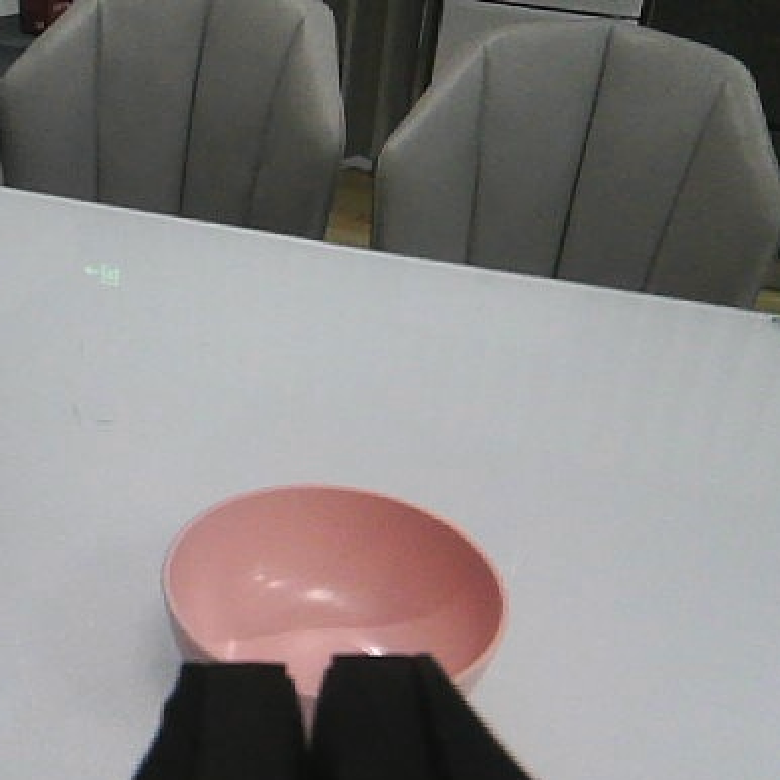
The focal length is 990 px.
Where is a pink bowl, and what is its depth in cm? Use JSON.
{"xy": [298, 574], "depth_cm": 44.3}
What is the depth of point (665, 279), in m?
1.186
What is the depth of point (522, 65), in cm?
120.8
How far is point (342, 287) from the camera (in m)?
0.816
